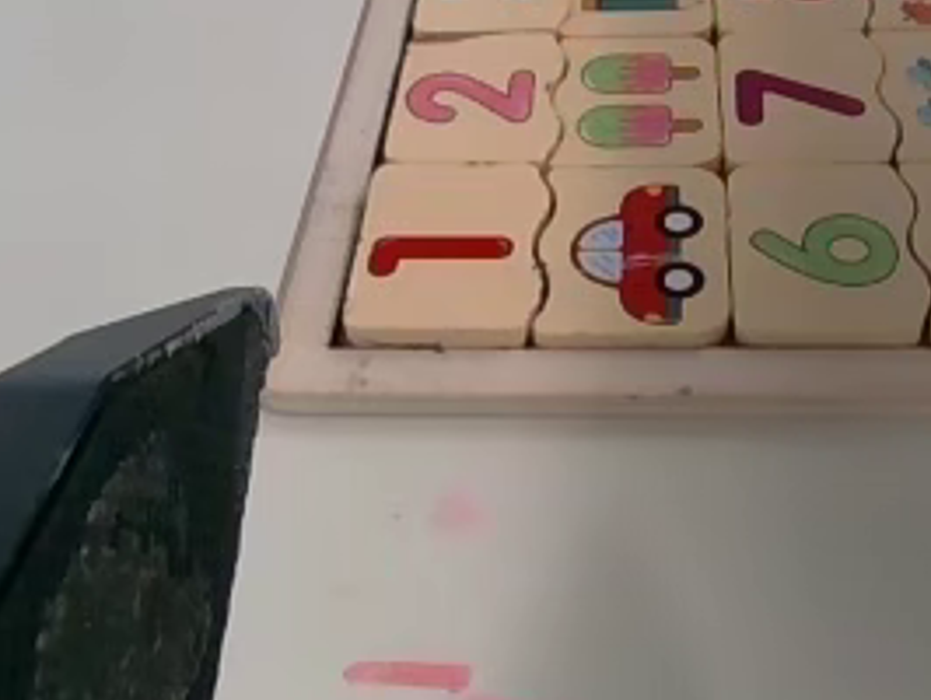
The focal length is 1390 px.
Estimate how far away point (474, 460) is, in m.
0.187
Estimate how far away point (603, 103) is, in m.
0.236
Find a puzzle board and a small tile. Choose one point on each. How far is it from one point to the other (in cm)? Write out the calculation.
Puzzle board: pixel (722, 113), depth ≈ 23.4 cm
Small tile: pixel (635, 236), depth ≈ 21.3 cm
Difference in the image plane ≈ 2.5 cm
Depth difference = 23.4 - 21.3 = 2.1 cm
Straight-line distance = sqrt(difference in the image plane^2 + depth difference^2) = sqrt(2.5^2 + 2.1^2) = 3.3 cm
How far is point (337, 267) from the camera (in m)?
0.212
